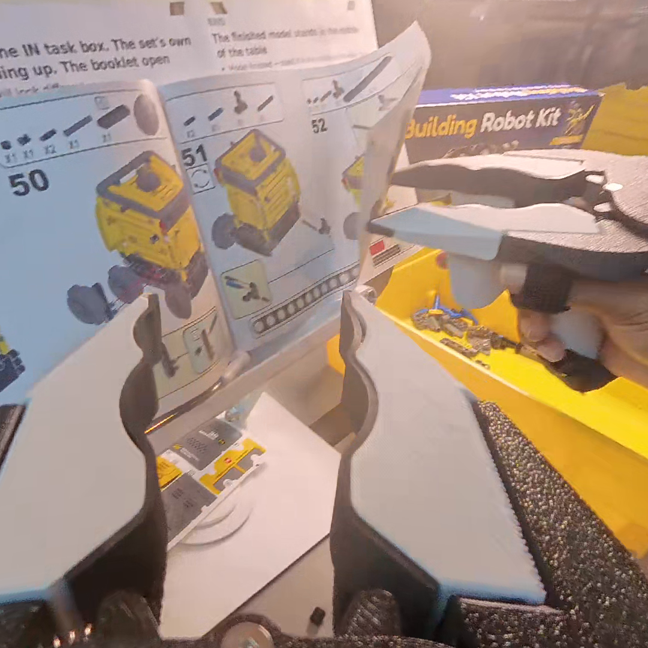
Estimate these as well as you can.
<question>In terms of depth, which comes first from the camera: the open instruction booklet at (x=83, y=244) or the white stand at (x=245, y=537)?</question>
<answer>open instruction booklet</answer>
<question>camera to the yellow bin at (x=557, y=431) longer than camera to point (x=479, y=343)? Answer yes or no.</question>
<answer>no</answer>
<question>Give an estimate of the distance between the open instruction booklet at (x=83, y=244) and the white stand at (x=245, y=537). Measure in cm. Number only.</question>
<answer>24.5</answer>
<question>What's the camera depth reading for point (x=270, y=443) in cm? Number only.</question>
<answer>40.4</answer>
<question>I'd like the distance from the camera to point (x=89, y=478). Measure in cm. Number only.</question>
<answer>7.1</answer>
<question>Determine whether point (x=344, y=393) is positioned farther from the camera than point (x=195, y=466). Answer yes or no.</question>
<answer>no</answer>
